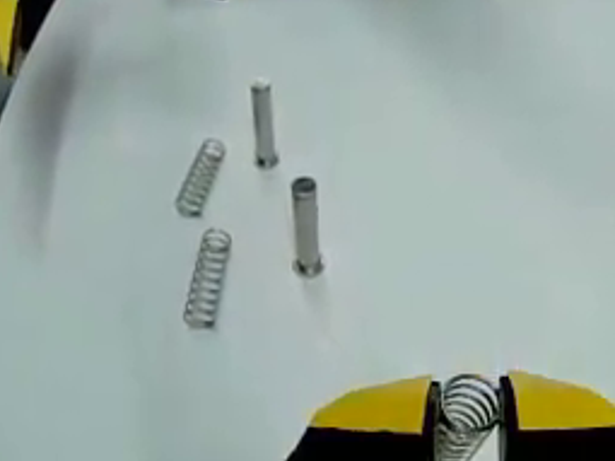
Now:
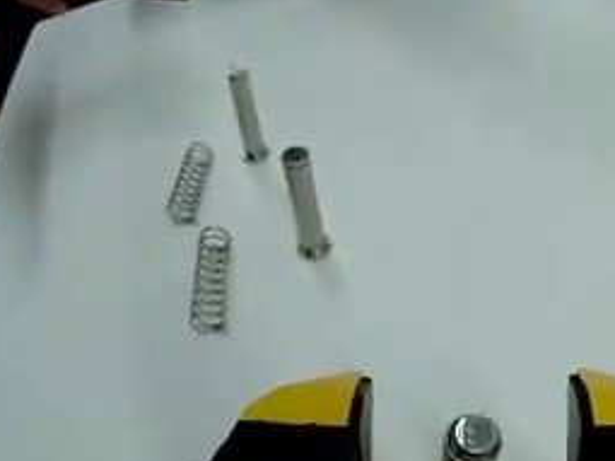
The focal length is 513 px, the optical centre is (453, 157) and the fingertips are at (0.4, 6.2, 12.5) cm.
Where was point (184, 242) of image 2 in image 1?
[188, 236]
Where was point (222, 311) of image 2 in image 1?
[215, 310]
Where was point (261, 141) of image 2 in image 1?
[273, 150]
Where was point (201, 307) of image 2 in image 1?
[195, 304]
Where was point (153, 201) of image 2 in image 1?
[163, 190]
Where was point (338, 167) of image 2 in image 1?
[343, 178]
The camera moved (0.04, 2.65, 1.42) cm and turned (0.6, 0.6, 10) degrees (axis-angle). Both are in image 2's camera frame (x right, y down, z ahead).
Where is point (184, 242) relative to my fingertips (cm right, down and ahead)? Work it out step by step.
Match in image 1: (188, 236)
Lens distortion: too large to triangulate
Estimated depth ≈ 23.2 cm
Right of the camera ≈ -13.6 cm
Down from the camera ≈ 4.3 cm
Offset = (right, down, depth) - fingertips = (-13.6, 4.3, 23.2) - (0.4, 6.2, 12.5) = (-14.0, -1.9, 10.7) cm
Between the fingers? no
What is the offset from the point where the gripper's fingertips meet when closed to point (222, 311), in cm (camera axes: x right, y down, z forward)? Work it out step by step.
Match in image 1: (215, 310)
Lens distortion: too large to triangulate
Estimated depth ≈ 20.0 cm
Right of the camera ≈ -10.1 cm
Down from the camera ≈ 6.7 cm
Offset = (right, down, depth) - fingertips = (-10.1, 6.7, 20.0) - (0.4, 6.2, 12.5) = (-10.5, 0.5, 7.5) cm
Between the fingers? no
